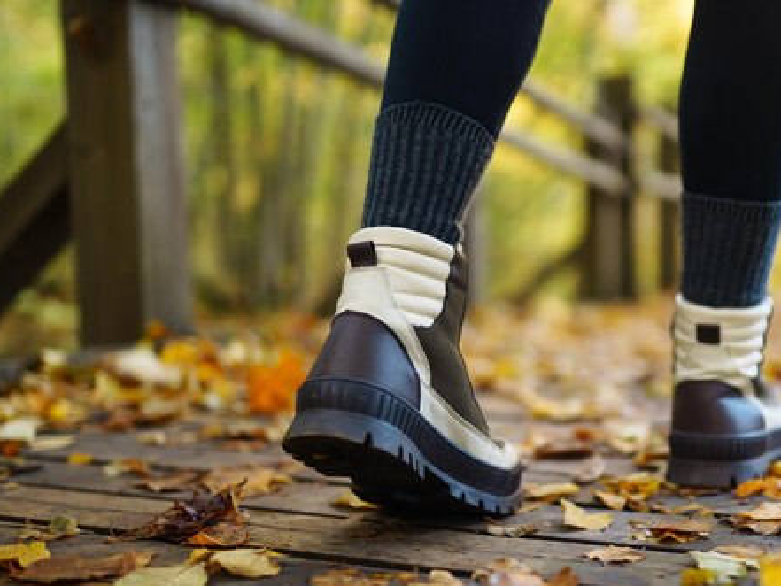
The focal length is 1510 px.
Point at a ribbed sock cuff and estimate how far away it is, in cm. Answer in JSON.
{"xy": [424, 169], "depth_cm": 99.8}
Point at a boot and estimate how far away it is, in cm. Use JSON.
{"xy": [402, 386], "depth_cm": 97.5}
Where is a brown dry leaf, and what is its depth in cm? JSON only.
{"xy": [82, 567], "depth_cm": 93.3}
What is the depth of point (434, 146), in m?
1.00
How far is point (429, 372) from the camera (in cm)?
100.9
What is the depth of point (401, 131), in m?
1.00
